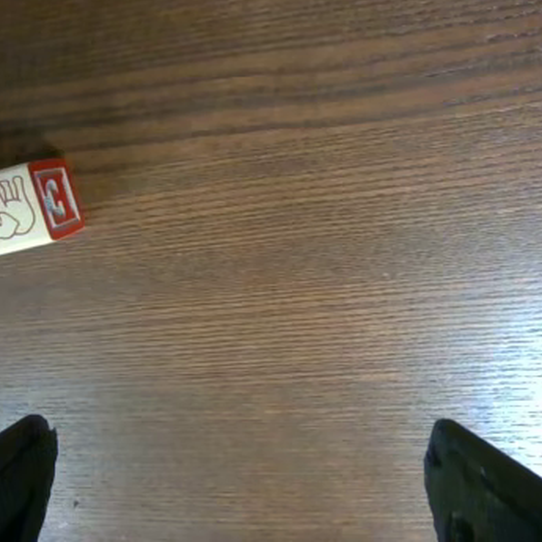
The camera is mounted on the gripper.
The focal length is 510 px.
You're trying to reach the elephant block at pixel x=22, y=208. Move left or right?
Left.

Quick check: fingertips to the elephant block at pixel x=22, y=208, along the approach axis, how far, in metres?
Roughly 0.104 metres.

